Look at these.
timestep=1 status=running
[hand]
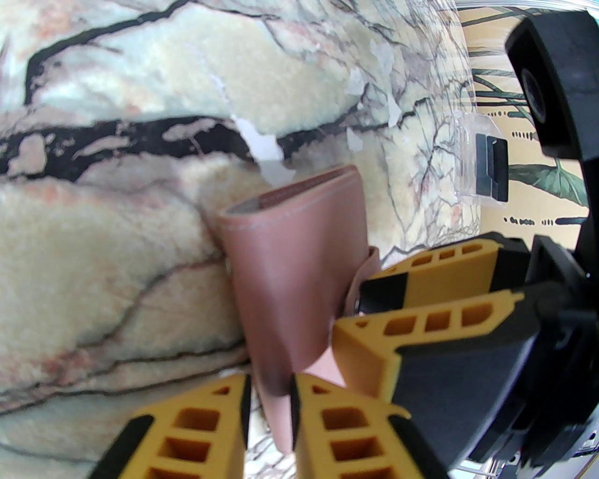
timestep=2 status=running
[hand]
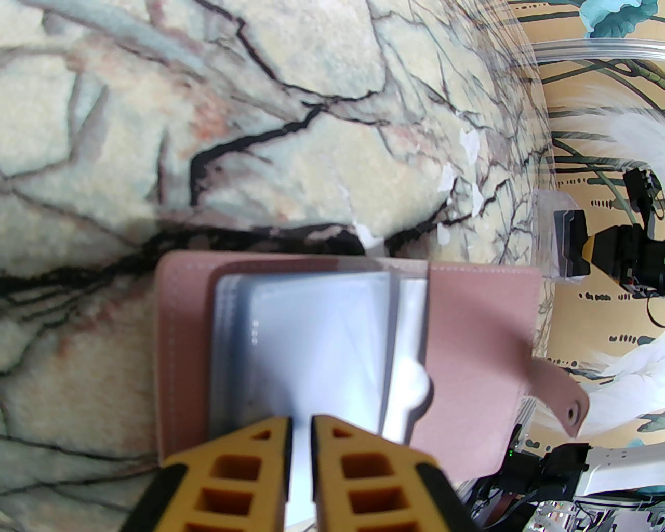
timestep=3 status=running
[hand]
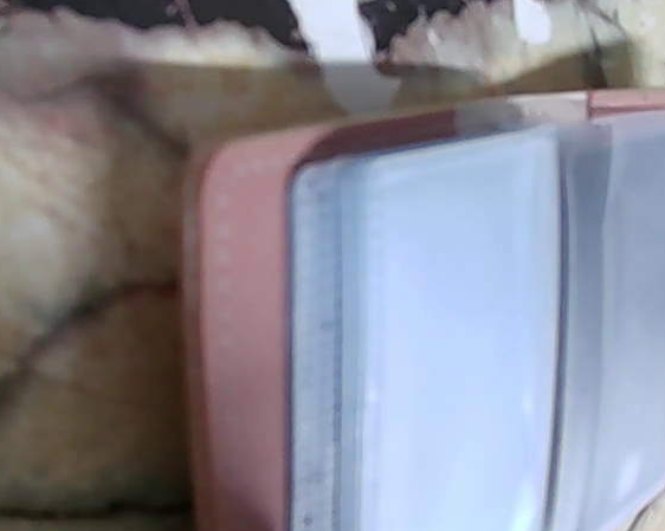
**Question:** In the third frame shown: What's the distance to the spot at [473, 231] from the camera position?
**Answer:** 10.7 cm

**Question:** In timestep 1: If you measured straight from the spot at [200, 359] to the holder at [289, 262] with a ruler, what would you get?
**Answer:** 4.1 cm

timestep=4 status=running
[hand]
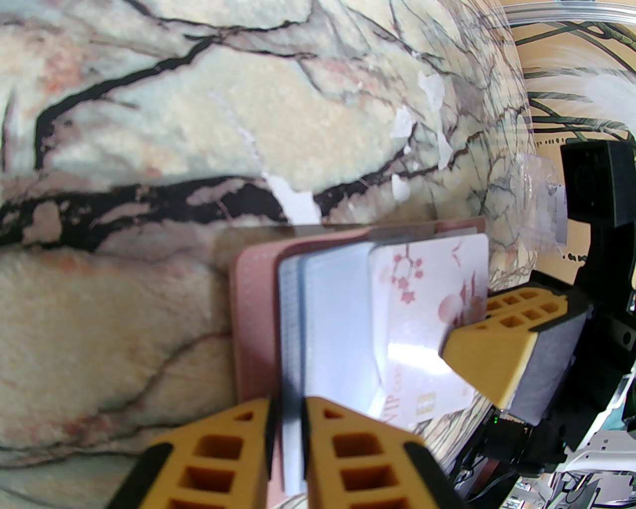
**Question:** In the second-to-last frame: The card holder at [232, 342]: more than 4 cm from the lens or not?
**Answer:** Yes

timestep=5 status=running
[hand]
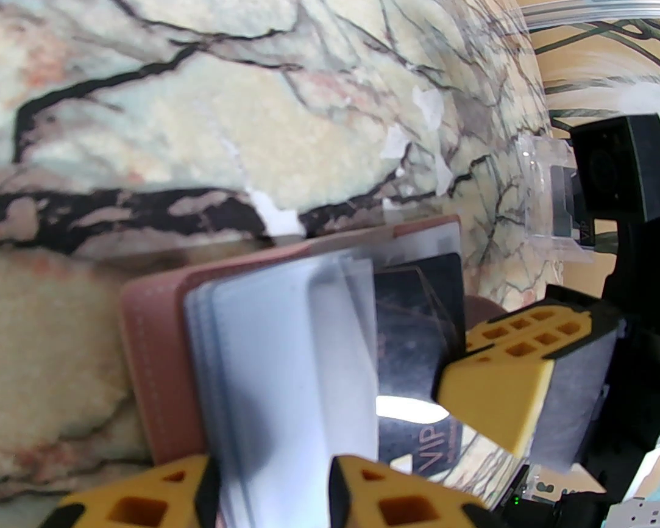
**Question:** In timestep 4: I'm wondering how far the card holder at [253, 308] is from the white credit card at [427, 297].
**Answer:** 6.9 cm

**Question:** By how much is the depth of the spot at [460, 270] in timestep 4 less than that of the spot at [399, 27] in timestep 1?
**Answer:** 6.1 cm

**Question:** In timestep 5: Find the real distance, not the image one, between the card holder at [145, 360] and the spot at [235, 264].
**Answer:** 3.3 cm

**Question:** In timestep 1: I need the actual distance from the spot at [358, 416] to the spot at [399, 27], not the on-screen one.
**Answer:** 23.8 cm

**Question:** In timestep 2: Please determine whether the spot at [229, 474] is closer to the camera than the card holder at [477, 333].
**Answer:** Yes

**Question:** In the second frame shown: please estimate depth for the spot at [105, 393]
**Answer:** 6.7 cm

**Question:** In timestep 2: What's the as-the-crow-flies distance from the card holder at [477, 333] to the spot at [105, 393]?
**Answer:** 12.9 cm

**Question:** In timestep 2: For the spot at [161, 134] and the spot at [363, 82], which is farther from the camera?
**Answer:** The spot at [363, 82]

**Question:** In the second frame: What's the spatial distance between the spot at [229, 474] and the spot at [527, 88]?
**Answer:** 53.3 cm

